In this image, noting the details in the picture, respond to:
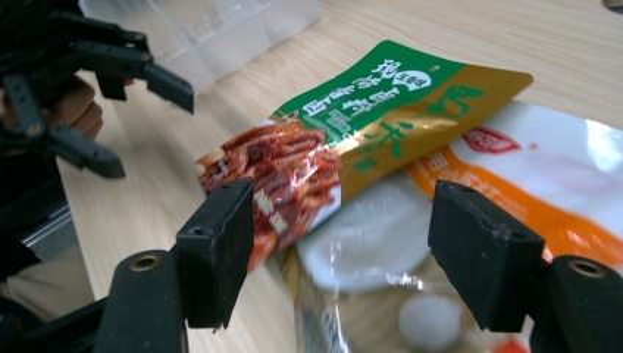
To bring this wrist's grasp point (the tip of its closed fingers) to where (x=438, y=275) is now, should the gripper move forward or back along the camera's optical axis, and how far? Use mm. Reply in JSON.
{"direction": "forward", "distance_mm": 35}

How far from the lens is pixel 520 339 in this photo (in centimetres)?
11.4

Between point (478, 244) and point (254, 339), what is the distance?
164mm

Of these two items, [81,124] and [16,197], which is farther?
[16,197]

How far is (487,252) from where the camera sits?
2.85 inches

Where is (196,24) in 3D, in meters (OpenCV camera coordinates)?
(-0.154, -0.203, 0.425)

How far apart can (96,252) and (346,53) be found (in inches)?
11.75

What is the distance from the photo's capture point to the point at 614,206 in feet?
0.474

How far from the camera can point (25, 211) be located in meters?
1.150

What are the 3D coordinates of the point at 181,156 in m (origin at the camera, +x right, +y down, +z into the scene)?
(-0.124, -0.019, 0.305)

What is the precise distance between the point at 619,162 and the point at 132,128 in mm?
401

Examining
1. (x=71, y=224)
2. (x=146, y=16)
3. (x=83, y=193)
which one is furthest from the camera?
(x=71, y=224)

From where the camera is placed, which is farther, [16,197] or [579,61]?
[16,197]

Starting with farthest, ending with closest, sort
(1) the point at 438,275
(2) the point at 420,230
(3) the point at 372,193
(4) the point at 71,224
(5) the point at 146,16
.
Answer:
(4) the point at 71,224
(5) the point at 146,16
(3) the point at 372,193
(2) the point at 420,230
(1) the point at 438,275

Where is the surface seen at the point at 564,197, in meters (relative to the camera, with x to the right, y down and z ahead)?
(0.127, 0.011, 0.158)

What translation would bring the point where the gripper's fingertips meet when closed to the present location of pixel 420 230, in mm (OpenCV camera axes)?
(49, 22, 57)

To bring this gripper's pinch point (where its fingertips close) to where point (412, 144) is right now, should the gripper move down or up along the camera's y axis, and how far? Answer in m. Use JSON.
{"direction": "up", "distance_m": 0.028}

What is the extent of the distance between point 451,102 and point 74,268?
1.380 ft

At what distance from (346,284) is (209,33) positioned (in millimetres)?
401

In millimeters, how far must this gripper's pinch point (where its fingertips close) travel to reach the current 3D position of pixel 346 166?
102

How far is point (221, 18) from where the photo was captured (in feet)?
1.431

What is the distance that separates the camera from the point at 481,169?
0.194 meters

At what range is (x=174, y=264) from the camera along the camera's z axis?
0.213 ft

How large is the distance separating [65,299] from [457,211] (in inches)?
16.31

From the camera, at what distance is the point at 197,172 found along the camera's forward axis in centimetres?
28.5

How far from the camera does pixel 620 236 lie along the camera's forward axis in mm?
134
